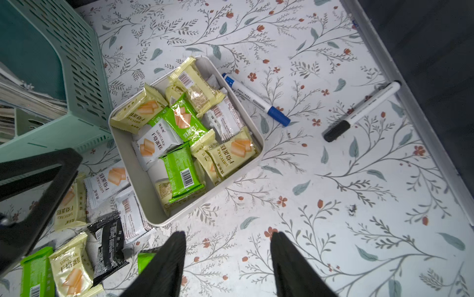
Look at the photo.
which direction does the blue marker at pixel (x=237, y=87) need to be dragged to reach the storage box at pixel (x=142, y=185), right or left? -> left
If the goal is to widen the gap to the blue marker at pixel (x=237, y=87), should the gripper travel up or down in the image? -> down
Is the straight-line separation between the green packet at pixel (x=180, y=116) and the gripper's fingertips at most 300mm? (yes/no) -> yes
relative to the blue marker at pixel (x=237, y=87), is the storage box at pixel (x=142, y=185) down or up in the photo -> down
